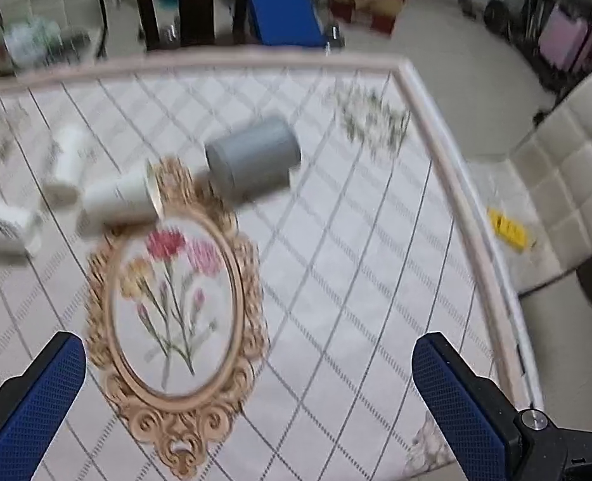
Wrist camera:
Input: Give an estimate of the distance between the surface at x=402, y=440 and the surface at x=527, y=2. Answer in meters. Use a full sentence.
Output: The distance of the surface at x=402, y=440 from the surface at x=527, y=2 is about 3.184 metres.
Input: Give an estimate of the distance between the surface at x=182, y=185 and the surface at x=166, y=290. Answer in meters. Use a full sentence.
Output: The distance of the surface at x=182, y=185 from the surface at x=166, y=290 is about 0.152 metres.
Input: Give an estimate of the distance between the surface at x=73, y=219 and the surface at x=538, y=337. Answer in meters. Use a full sentence.
Output: The distance of the surface at x=73, y=219 from the surface at x=538, y=337 is about 1.565 metres.
Input: From this vantage point, how far off is the surface at x=73, y=424, in meters? Use a full sentence.
Output: The estimated depth of the surface at x=73, y=424 from the camera is 0.349 metres.
Input: How far into the scene is the surface at x=402, y=440, counting from the camera, in meters? Use a full sentence.
Output: The surface at x=402, y=440 lies at roughly 0.407 metres from the camera.
Input: in the picture how much farther away the surface at x=527, y=2 is than the surface at x=538, y=337
Answer in meters. Use a full sentence.
Output: Along the optical axis, the surface at x=527, y=2 is offset behind the surface at x=538, y=337 by 0.896 metres.
